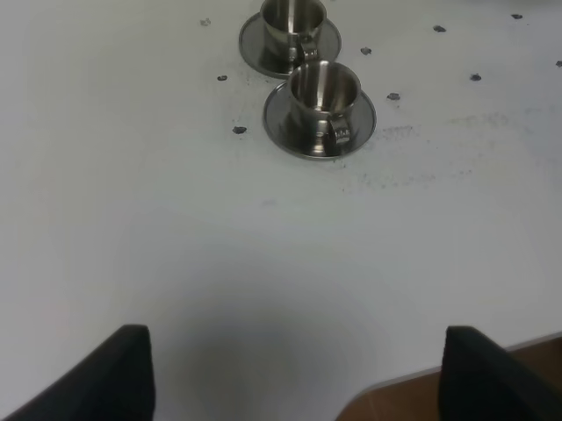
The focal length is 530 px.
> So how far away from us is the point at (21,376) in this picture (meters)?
0.326
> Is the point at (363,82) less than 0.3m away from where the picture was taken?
no
